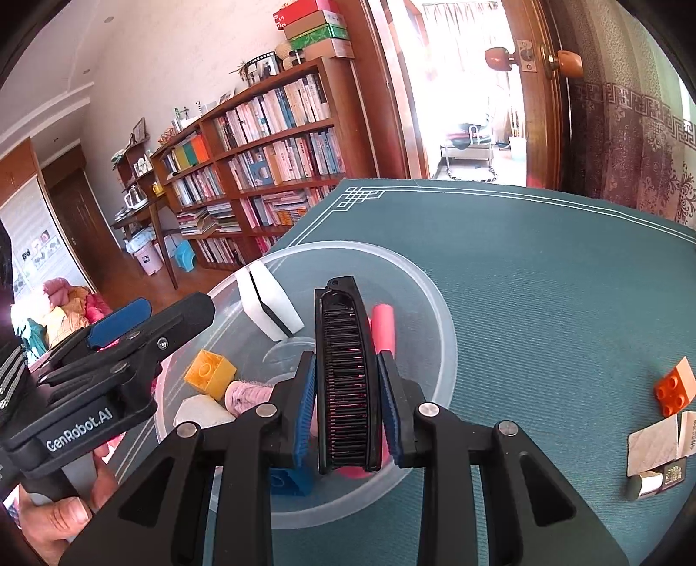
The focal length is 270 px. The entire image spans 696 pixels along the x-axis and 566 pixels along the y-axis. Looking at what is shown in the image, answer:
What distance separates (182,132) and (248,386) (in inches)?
67.62

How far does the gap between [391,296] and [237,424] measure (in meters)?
0.145

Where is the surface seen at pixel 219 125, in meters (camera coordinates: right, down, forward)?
(-0.678, -0.893, 1.132)

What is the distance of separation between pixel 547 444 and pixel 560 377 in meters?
0.048

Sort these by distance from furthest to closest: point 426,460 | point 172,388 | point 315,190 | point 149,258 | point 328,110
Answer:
1. point 149,258
2. point 315,190
3. point 328,110
4. point 172,388
5. point 426,460

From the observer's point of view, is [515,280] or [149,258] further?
[149,258]

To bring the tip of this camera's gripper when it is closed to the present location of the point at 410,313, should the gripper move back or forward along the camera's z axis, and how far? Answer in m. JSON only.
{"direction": "forward", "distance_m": 0.047}

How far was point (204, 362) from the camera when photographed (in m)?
0.190

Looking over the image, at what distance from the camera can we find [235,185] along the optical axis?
4.491 ft

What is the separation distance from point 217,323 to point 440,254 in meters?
0.227

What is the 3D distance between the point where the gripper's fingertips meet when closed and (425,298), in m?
0.069

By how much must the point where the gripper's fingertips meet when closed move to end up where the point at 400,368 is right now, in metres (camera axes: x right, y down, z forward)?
(0.036, 0.014, 0.037)

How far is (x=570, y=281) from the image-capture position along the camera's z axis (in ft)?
0.581

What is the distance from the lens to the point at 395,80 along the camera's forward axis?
0.876 meters

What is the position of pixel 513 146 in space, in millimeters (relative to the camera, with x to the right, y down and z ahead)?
(2181, -1849, 2558)

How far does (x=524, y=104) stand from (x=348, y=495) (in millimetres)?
499

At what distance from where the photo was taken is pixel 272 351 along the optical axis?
206 mm

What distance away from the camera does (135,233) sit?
2236 mm

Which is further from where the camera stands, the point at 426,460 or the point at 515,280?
the point at 515,280

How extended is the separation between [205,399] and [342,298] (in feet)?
0.386

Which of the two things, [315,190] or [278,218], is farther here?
[278,218]

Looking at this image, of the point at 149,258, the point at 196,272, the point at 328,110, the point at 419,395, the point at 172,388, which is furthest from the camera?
the point at 149,258

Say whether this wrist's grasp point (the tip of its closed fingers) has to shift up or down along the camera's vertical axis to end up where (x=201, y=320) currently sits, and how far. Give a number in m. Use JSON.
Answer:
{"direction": "up", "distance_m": 0.021}

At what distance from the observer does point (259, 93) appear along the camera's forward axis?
93.3cm

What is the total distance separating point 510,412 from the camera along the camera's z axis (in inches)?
4.97

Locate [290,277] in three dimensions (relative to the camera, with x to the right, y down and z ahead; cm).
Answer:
(-5.0, -1.2, 24.8)

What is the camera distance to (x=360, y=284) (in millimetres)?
217
